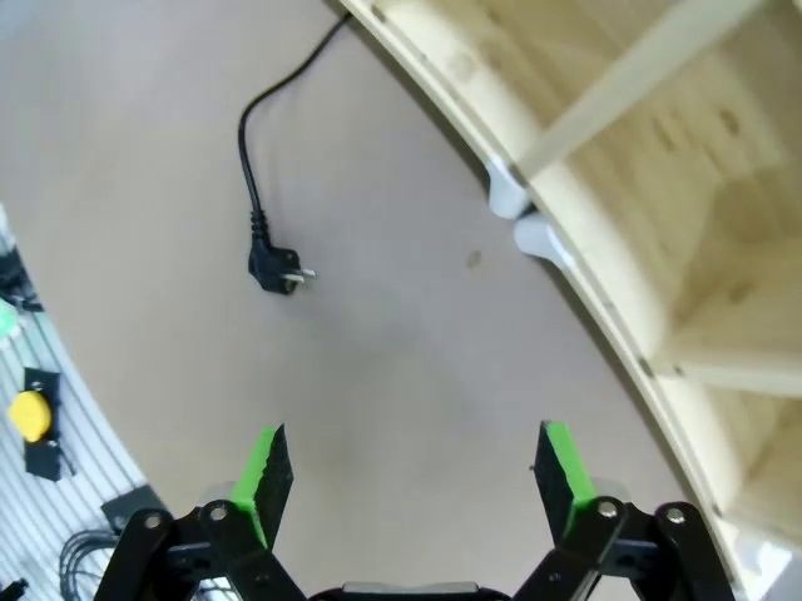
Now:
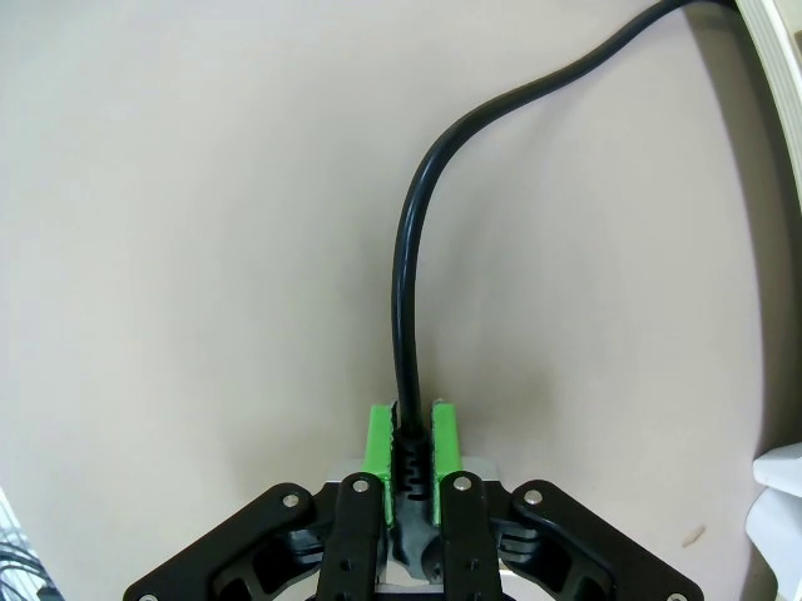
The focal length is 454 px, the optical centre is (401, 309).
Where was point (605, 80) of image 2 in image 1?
[314, 74]
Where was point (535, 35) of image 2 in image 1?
[279, 71]
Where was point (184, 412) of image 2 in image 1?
[179, 267]
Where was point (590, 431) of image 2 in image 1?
[360, 210]
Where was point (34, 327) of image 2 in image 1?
[99, 264]
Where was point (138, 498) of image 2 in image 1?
[163, 328]
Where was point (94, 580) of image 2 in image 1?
[141, 413]
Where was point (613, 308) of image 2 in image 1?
[346, 156]
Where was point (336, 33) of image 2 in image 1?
[203, 102]
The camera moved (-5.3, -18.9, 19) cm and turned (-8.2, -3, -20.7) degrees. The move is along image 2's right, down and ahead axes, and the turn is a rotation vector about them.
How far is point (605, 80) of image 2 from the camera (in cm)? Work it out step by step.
Match in image 1: (314, 74)
Lens distortion: too large to triangulate
Depth ~ 15.2 cm
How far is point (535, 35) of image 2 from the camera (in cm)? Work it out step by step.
Match in image 1: (279, 71)
Lens distortion: too large to triangulate
Depth ~ 14.9 cm
